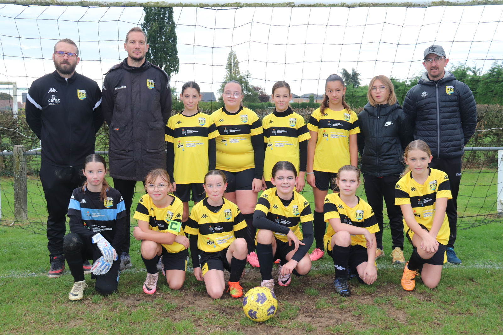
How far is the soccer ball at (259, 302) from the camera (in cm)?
267.0
